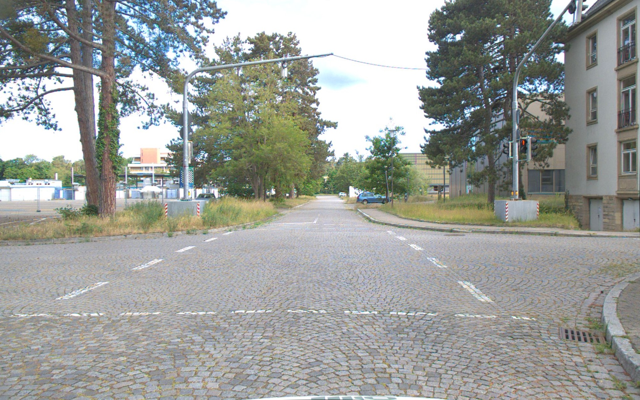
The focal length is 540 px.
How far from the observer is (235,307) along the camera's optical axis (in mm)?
6981

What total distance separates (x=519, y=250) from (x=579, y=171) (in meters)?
27.5

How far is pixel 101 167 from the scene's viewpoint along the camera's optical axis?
22.4 meters

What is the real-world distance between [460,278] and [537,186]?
193 feet

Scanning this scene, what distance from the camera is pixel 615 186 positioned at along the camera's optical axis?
32.6 metres

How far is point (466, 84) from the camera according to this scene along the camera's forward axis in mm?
36256

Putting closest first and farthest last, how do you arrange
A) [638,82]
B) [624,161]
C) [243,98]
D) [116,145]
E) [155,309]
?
1. [155,309]
2. [116,145]
3. [638,82]
4. [624,161]
5. [243,98]

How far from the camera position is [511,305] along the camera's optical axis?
7331mm

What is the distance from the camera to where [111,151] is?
2237cm

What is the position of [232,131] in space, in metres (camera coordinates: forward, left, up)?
(61.07, 10.51, 7.07)

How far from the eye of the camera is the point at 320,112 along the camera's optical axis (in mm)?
66082

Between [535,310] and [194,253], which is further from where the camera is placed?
[194,253]

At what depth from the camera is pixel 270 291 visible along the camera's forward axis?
7.86 meters

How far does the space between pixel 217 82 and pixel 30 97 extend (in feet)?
126

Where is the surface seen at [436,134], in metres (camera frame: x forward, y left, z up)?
(37.44, -7.73, 4.13)

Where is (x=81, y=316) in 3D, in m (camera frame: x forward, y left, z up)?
(6.68, 3.02, -1.42)

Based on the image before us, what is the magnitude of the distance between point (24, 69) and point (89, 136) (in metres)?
3.44

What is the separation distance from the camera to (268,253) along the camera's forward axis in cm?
1288

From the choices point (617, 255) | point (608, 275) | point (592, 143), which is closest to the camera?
point (608, 275)

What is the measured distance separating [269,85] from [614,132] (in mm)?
33281

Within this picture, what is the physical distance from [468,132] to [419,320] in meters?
33.4

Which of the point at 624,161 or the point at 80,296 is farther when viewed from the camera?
the point at 624,161
